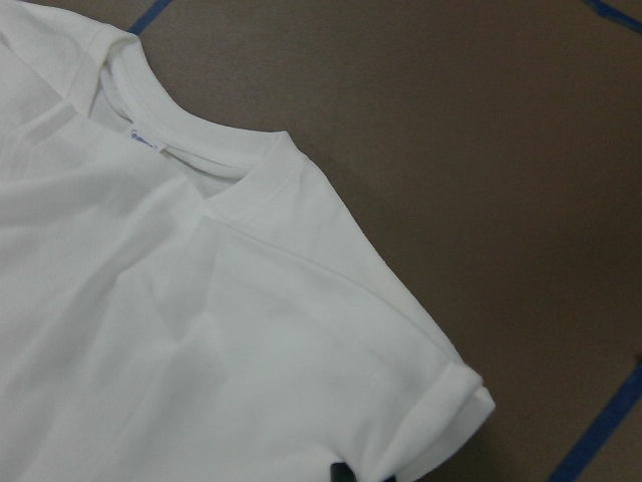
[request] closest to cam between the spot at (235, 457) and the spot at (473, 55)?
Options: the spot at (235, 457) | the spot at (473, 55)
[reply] the spot at (235, 457)
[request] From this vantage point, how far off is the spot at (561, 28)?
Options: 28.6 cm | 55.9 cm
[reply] 28.6 cm
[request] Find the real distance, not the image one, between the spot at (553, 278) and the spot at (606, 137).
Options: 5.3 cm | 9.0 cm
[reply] 9.0 cm
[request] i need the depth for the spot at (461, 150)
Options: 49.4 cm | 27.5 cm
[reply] 27.5 cm
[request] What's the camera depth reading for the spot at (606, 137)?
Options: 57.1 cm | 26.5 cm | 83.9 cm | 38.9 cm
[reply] 26.5 cm
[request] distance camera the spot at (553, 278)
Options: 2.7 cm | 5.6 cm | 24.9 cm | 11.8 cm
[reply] 24.9 cm
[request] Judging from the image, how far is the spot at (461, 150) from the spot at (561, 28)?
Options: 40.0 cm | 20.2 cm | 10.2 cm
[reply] 10.2 cm
